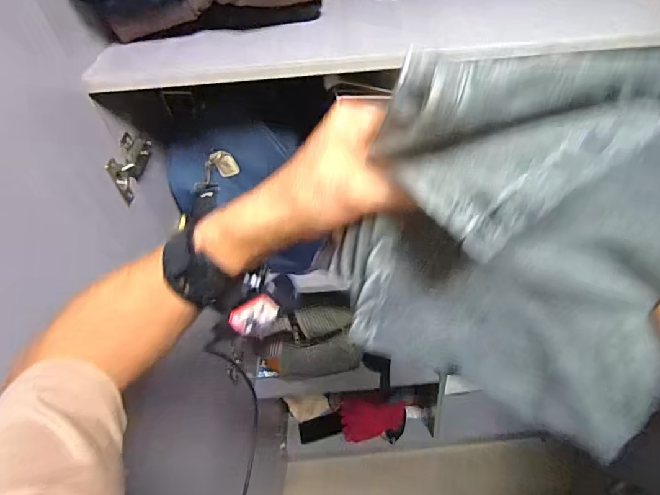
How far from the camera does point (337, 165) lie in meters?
0.264

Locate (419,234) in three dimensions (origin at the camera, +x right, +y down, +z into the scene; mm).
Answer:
(62, -9, 291)

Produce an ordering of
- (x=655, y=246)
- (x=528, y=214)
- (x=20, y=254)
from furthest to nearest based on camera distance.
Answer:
1. (x=20, y=254)
2. (x=655, y=246)
3. (x=528, y=214)

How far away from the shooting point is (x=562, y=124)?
0.230m

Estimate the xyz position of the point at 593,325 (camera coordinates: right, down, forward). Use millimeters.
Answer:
(194, 57, 298)

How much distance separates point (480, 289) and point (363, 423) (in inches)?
48.36

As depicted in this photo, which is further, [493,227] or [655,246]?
[655,246]

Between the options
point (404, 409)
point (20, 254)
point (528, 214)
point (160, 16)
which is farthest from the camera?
point (404, 409)

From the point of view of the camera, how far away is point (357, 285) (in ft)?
1.004

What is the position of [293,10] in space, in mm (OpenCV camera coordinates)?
(-45, -311, 578)

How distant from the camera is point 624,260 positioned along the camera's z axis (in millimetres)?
275

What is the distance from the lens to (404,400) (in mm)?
1392

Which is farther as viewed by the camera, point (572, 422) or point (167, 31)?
point (167, 31)

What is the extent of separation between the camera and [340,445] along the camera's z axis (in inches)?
55.37

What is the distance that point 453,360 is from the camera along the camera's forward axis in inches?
12.90

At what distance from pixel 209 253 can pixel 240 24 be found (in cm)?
40.4

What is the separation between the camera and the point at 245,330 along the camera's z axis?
345 millimetres

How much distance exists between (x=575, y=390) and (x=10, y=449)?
36.5cm

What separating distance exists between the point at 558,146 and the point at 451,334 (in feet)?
0.512

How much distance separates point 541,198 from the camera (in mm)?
221

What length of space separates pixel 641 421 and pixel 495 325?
13.3 cm

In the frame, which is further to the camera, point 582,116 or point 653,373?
point 653,373

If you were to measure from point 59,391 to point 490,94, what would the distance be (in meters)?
0.307
